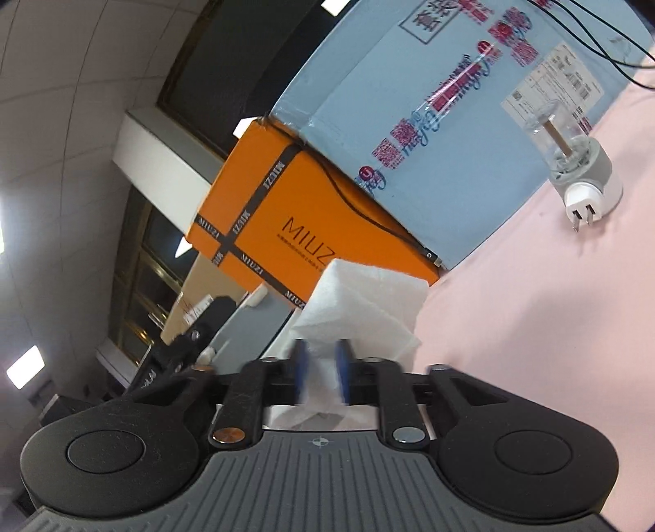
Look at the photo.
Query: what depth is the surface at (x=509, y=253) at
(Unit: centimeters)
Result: 24.9 centimeters
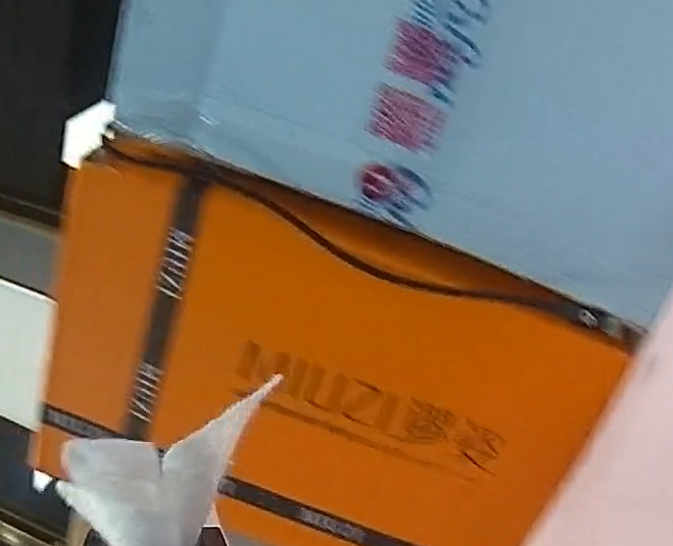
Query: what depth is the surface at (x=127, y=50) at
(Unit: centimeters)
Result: 34.9 centimeters
